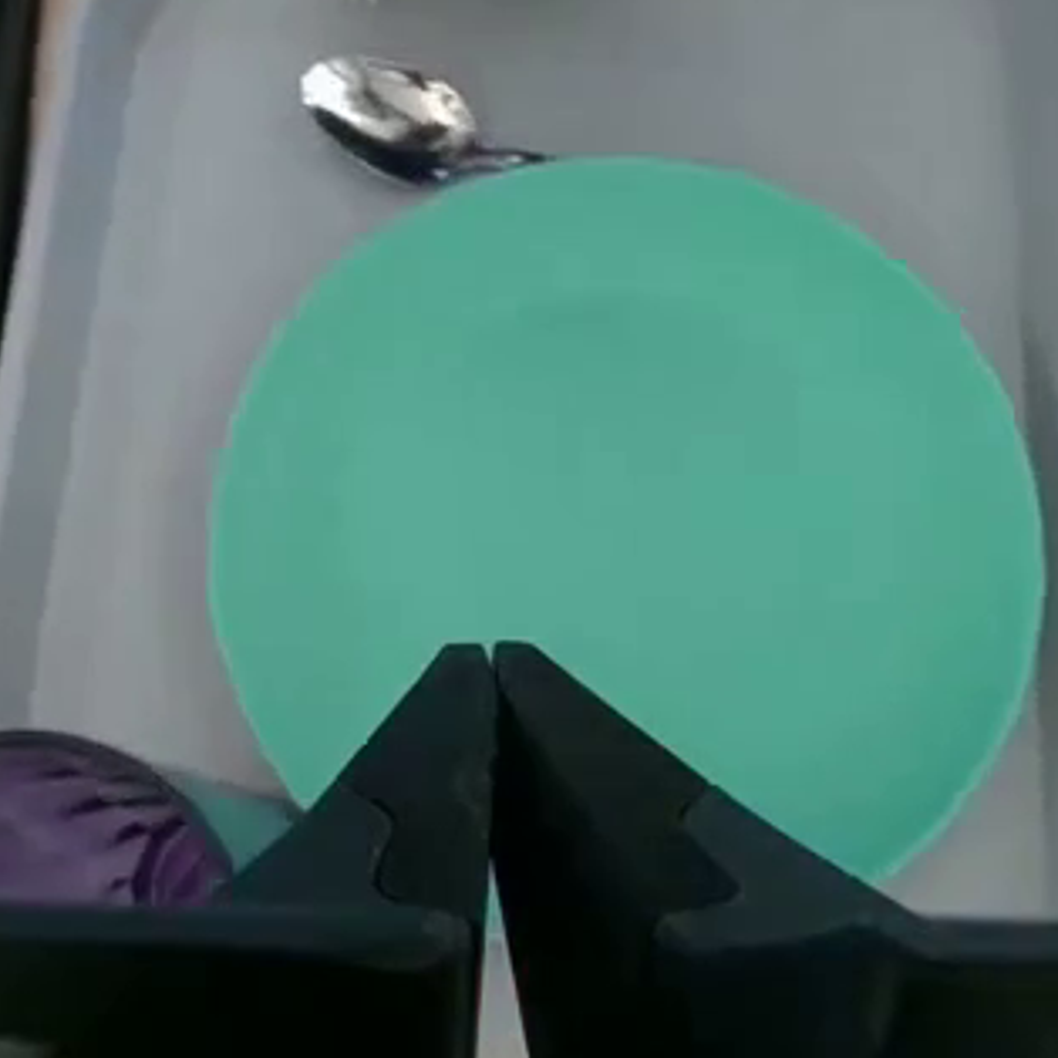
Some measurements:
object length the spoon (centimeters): 8.2
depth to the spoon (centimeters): 38.7
